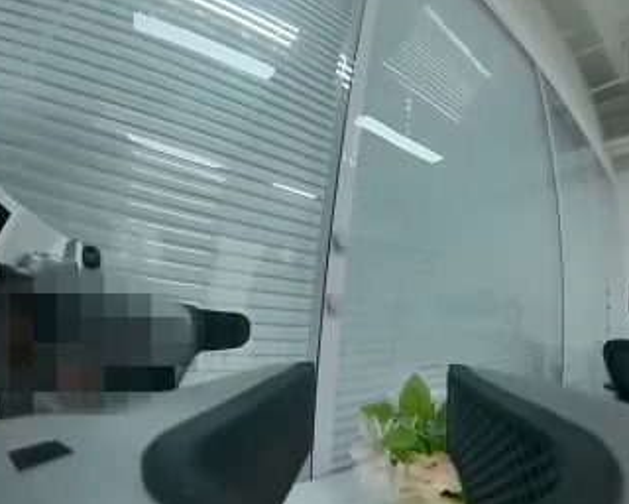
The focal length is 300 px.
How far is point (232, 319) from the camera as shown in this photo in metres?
0.22

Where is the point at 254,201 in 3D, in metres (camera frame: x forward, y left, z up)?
(0.442, 0.090, 0.073)

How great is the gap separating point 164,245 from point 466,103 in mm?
817

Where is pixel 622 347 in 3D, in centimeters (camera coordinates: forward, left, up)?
(61.8, -95.8, -34.4)

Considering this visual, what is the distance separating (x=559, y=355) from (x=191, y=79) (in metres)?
1.38

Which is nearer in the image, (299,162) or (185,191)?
(185,191)

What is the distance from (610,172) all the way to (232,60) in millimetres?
3262

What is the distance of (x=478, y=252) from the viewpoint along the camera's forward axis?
0.66 meters

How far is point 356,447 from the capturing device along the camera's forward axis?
0.985ft

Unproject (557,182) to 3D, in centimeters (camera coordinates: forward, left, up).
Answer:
(99.7, -105.2, 29.7)

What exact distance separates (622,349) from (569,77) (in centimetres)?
200.7

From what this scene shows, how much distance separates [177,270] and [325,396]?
0.27 m

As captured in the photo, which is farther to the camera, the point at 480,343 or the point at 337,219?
the point at 480,343

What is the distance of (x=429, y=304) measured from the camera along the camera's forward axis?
22.20 inches

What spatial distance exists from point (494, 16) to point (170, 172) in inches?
56.73

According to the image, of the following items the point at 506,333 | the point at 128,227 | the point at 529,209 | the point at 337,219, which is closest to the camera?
the point at 128,227

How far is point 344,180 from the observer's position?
48.3 cm

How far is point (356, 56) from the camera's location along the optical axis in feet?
1.70

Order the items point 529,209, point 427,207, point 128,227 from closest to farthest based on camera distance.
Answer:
point 128,227 < point 427,207 < point 529,209

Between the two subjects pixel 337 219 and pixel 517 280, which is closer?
pixel 337 219

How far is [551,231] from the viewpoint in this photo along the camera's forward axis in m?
0.92

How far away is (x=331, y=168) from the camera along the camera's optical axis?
493 mm

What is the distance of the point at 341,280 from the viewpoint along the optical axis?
459 millimetres
